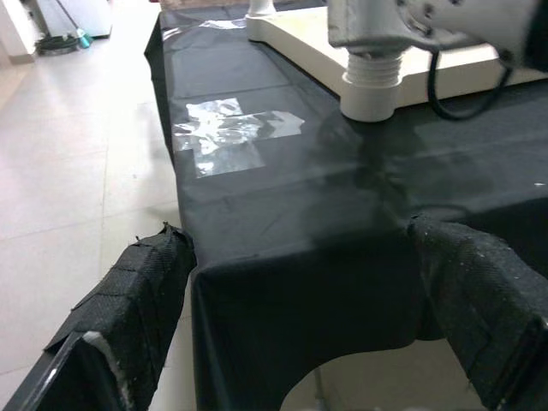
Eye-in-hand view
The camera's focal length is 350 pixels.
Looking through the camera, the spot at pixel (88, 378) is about sixty millimetres away.
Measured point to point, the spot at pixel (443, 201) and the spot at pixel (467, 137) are one hundred five millimetres apart.
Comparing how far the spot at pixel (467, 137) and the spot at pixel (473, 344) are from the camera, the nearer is the spot at pixel (473, 344).
